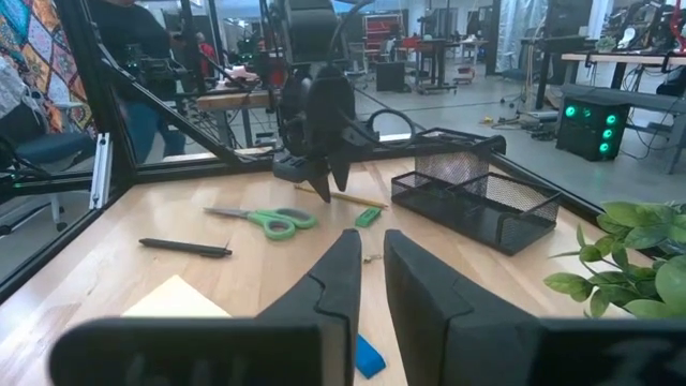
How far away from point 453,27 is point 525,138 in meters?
1.84

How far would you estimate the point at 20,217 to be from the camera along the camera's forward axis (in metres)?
2.59

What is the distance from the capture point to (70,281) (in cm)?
41.3

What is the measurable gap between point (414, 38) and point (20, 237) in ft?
14.54

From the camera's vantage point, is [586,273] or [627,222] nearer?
[627,222]

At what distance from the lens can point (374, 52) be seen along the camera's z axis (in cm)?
457.4

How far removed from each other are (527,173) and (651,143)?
11.100 ft

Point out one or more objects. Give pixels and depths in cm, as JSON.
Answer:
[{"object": "green block", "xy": [367, 218], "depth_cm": 50.8}]

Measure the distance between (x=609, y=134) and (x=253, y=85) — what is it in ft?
9.55

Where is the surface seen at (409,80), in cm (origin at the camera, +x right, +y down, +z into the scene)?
(91.9, -150.1, 470.3)

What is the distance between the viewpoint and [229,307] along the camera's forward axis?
1.167 ft

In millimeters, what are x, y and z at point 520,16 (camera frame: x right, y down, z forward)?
(2158, -2125, 4200)

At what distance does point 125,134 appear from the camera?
2.257 ft

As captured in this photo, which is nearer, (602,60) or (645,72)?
(602,60)

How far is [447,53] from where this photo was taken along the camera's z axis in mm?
4618

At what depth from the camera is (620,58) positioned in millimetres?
2787

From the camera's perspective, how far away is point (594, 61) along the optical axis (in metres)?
3.20

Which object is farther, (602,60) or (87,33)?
(602,60)
